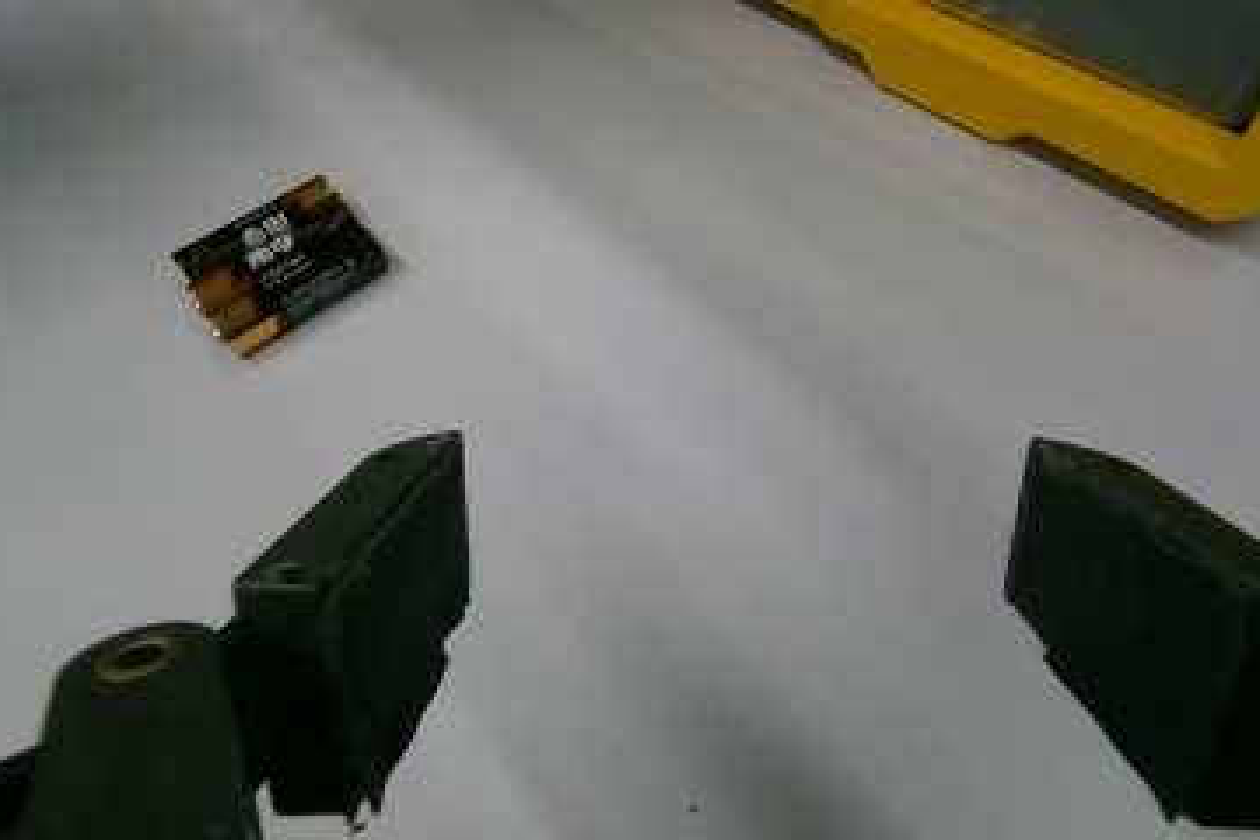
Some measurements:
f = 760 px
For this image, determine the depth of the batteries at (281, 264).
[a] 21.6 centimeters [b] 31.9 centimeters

[a]

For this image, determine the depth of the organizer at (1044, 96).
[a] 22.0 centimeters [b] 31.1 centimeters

[a]

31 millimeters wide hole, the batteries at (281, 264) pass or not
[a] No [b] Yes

[a]

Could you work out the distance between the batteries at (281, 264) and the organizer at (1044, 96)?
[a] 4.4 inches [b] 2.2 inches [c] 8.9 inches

[c]

